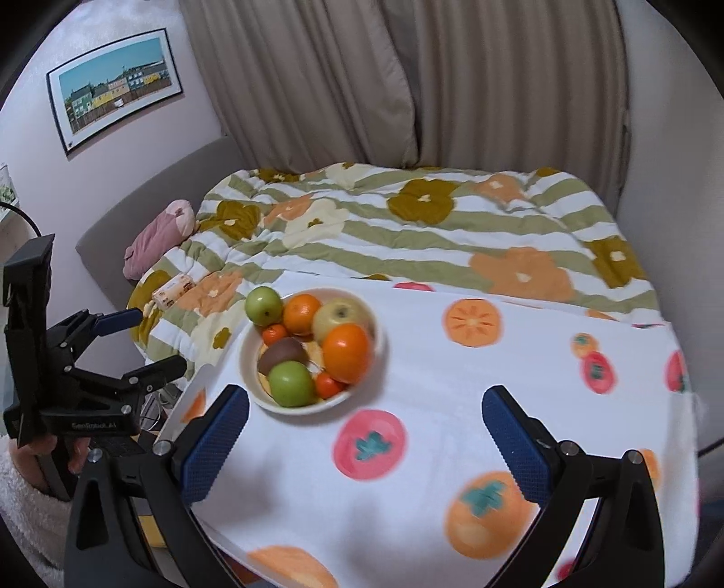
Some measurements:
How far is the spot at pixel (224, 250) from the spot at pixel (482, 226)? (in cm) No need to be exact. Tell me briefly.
About 91 cm apart.
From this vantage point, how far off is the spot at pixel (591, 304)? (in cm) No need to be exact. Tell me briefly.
Around 51 cm.
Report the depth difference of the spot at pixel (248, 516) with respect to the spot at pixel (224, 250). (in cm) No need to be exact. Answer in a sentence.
That's about -73 cm.
